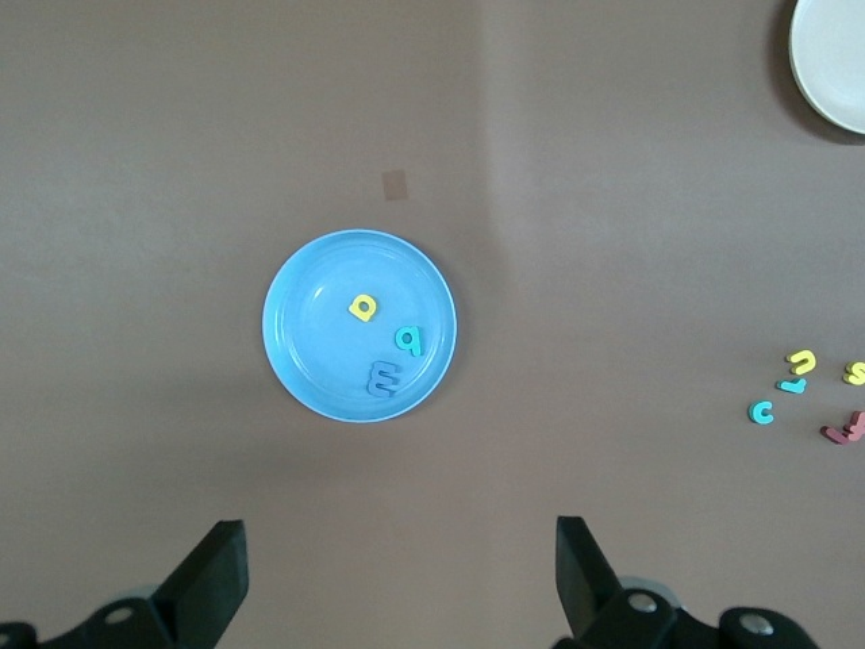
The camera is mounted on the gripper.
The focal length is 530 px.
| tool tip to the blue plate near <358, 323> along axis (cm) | 39.3 |
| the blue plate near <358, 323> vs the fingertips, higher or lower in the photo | higher |
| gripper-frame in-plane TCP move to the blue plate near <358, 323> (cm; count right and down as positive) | [-7.2, -3.5] |
